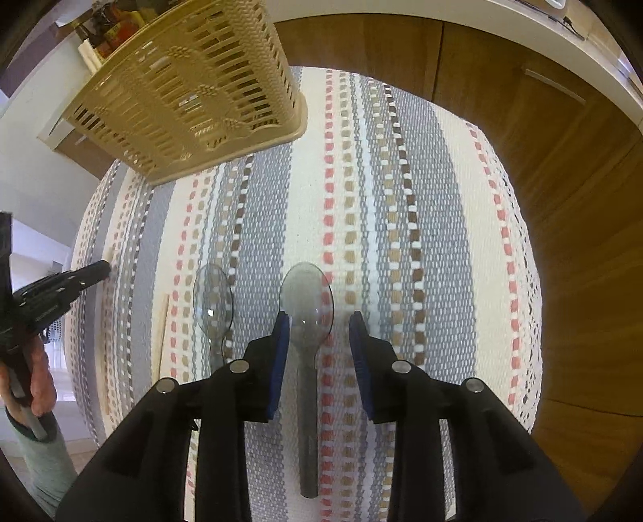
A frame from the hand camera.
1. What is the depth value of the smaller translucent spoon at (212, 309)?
Around 168 millimeters.
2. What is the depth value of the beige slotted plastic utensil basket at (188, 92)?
Around 124 millimeters.
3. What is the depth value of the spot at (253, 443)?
Around 137 millimeters.
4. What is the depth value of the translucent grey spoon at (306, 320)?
Around 153 millimeters.
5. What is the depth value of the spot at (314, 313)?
Around 153 millimeters.
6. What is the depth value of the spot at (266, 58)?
Around 115 millimeters.
